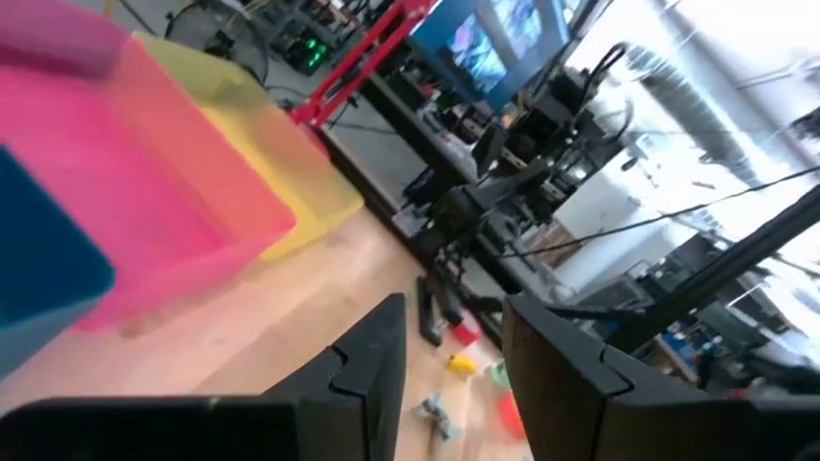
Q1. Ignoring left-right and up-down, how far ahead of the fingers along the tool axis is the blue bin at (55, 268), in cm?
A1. 8.6

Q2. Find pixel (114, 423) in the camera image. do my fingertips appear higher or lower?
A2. higher

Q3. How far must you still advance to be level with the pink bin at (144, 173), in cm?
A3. 26.9

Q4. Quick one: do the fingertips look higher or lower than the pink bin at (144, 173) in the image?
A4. lower

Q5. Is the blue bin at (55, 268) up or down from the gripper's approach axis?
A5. down

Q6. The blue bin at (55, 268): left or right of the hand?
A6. left

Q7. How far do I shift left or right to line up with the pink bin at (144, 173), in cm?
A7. 25.3 to the left

